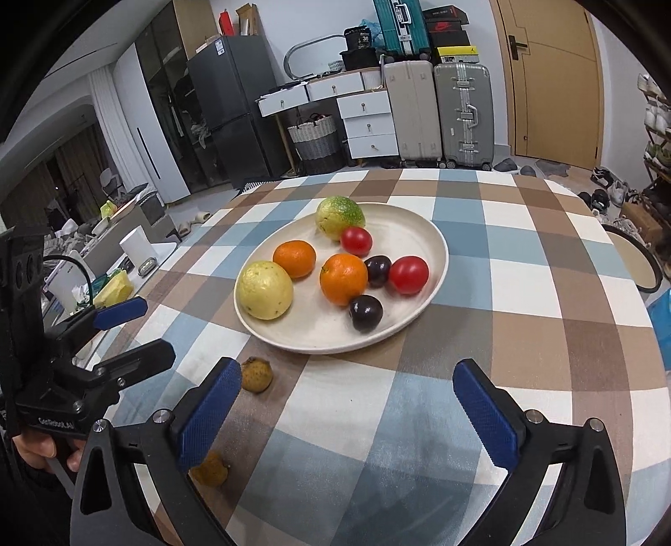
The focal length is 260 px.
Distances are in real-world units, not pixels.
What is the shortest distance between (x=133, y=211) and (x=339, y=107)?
1.398 m

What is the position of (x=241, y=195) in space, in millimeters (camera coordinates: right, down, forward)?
(-245, -219, 527)

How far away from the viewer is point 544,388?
0.412 ft

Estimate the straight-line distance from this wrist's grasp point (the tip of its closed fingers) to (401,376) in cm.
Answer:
5.2

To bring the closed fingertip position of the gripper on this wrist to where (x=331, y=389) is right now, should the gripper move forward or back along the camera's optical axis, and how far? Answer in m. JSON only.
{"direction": "forward", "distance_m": 0.038}

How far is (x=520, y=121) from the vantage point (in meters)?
1.332

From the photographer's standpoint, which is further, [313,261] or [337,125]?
[337,125]

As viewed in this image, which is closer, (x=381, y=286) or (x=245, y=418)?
(x=245, y=418)

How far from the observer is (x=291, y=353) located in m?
0.195

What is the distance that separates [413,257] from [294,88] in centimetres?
181.8

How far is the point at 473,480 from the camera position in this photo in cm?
10.2

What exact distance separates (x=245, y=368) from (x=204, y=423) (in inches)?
3.71

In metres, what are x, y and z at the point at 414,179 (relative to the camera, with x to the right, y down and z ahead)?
(0.108, -0.180, 0.378)

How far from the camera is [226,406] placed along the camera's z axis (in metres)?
0.093

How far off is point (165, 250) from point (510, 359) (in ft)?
2.902

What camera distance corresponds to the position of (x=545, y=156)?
1.425 m

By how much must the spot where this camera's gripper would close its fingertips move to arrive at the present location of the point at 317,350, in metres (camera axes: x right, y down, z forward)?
(-0.020, 0.000, 0.029)

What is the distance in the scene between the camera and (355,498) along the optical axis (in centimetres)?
11.1

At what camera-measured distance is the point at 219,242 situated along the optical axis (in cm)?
37.5

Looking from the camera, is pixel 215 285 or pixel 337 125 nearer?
pixel 215 285

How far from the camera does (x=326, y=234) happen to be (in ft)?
0.875

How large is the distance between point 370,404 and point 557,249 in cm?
24.7

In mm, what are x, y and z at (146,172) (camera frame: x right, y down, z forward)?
(-2662, -1564, 2334)

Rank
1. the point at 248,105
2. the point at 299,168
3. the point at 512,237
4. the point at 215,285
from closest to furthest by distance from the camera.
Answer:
the point at 512,237, the point at 215,285, the point at 248,105, the point at 299,168

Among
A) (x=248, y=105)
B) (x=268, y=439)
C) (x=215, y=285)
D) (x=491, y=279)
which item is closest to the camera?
(x=268, y=439)

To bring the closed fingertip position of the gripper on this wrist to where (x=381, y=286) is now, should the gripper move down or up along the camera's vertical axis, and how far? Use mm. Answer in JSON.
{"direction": "up", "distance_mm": 41}

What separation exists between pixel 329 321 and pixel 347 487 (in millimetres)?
127
